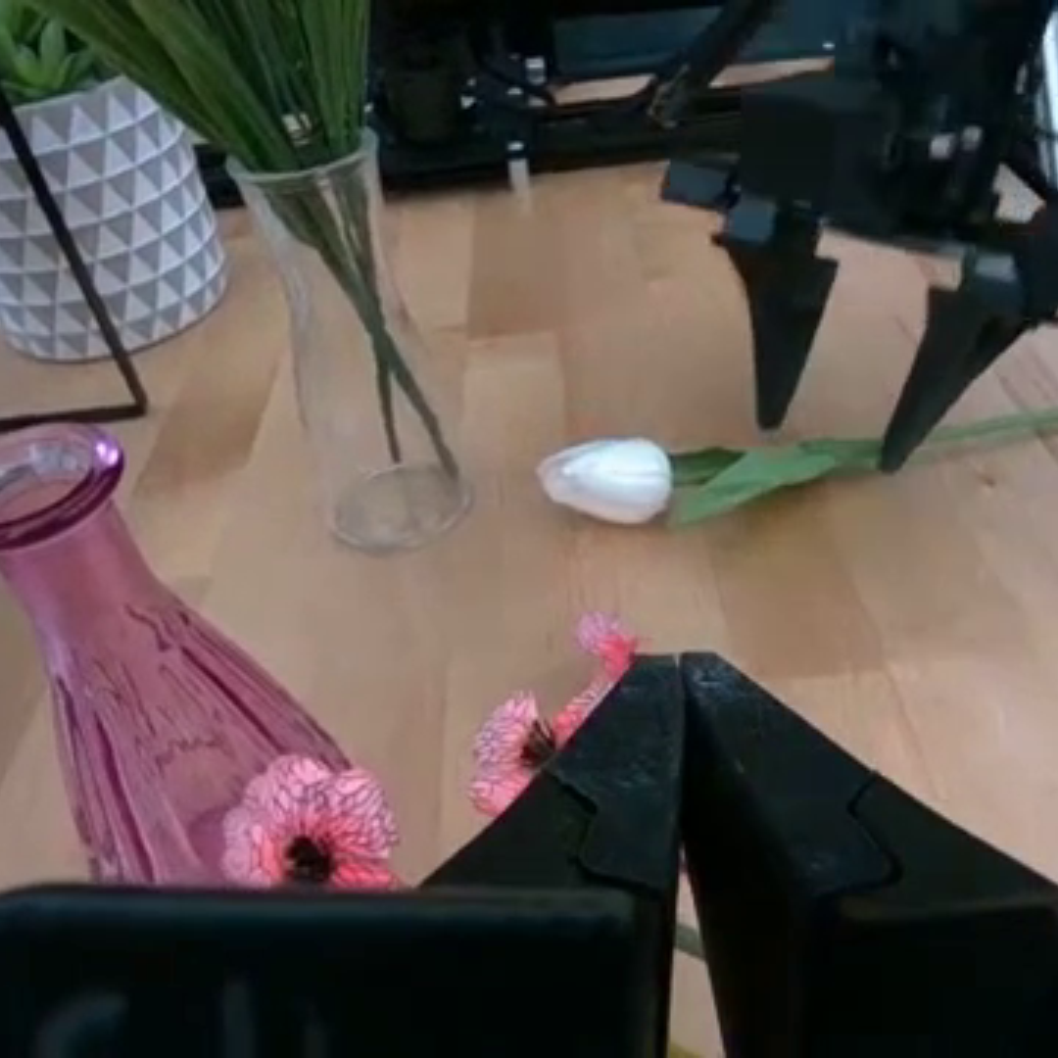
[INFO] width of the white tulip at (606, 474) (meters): 0.029
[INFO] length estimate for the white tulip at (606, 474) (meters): 0.048
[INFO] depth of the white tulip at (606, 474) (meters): 0.346
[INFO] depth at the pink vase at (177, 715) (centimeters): 20.5
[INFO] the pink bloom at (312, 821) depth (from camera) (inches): 6.9
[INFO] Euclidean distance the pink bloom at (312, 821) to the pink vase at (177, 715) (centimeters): 5.0
